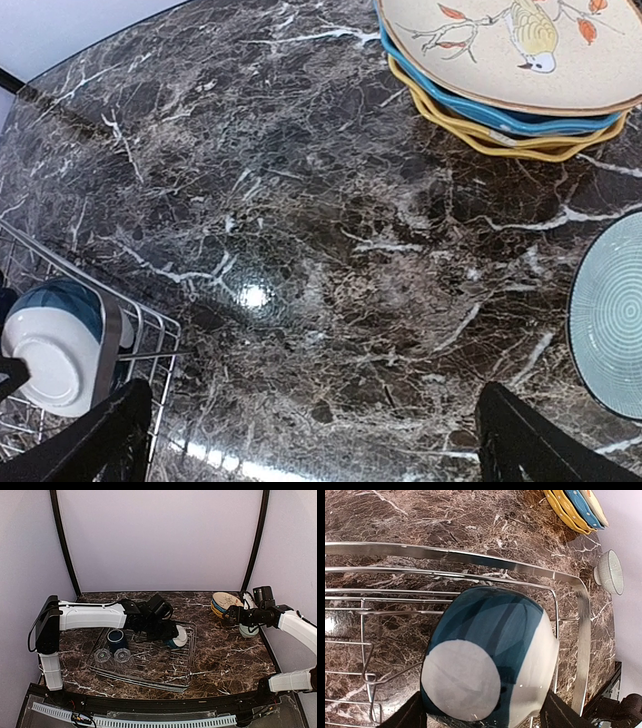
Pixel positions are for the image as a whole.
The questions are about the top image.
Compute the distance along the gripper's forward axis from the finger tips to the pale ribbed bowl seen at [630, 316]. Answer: 2.6 inches forward.
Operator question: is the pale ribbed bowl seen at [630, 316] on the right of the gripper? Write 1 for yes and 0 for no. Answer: 1
